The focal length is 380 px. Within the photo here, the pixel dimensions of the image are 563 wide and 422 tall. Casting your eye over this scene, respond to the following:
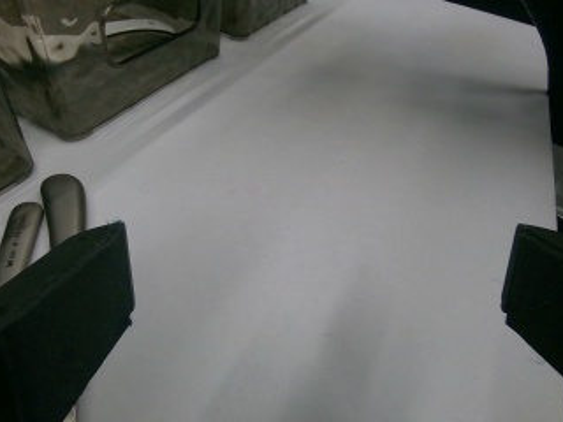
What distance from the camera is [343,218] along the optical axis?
0.668 feet

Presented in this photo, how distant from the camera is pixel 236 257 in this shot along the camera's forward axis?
0.579 ft

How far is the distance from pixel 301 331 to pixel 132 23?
0.194m

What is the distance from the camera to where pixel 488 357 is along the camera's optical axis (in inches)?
6.25

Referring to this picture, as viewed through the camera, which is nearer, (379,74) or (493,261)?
(493,261)

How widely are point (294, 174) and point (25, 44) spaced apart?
0.477 ft

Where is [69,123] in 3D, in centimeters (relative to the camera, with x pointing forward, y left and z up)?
(20.6, 11.4, 4.7)

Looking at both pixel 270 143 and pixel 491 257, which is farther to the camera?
pixel 270 143

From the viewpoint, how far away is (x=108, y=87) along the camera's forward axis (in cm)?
21.6

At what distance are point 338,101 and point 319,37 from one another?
11.0 centimetres

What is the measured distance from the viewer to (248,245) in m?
0.182

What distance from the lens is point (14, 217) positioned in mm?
170

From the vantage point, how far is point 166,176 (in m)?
0.206

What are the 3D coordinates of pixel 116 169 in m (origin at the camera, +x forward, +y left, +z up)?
(0.205, 0.088, 0.022)

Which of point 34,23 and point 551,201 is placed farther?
point 551,201

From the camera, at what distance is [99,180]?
0.198m

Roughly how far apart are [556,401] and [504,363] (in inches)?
0.85

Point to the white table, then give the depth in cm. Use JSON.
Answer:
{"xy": [333, 174], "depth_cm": 22.8}
